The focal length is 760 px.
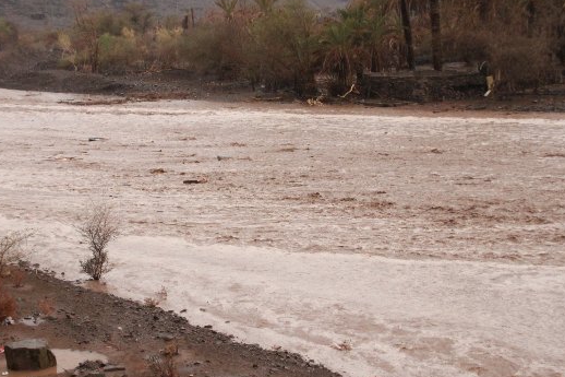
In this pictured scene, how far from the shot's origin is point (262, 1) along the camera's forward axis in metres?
41.8

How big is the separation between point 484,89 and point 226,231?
23.0 m

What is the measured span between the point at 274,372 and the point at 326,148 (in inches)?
564

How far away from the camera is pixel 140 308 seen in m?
10.4

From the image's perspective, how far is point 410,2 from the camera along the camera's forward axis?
37.0 m

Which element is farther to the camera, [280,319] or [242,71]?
[242,71]

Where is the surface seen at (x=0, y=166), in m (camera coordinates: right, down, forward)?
(-7.62, -0.59, 20.20)

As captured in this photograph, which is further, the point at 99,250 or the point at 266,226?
the point at 266,226

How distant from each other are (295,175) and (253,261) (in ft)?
21.4

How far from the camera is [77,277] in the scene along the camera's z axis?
1168 centimetres

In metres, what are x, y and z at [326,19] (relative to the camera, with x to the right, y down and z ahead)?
(2.23, -8.59, 39.00)

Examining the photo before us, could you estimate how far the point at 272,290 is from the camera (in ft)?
37.5

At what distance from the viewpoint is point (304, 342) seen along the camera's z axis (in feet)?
31.5

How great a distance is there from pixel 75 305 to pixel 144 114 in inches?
816

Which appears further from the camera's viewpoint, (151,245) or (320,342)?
(151,245)

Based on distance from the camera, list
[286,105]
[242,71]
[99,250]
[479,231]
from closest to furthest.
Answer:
1. [99,250]
2. [479,231]
3. [286,105]
4. [242,71]

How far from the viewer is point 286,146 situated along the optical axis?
22.8 m

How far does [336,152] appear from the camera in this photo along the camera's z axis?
21774mm

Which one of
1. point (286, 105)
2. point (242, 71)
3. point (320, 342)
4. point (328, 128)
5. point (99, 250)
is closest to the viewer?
point (320, 342)

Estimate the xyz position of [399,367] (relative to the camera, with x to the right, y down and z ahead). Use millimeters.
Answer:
(1345, 2061, 8914)

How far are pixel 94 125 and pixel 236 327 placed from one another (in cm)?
1928

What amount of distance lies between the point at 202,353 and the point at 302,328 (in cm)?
161

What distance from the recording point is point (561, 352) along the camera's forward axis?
30.6ft
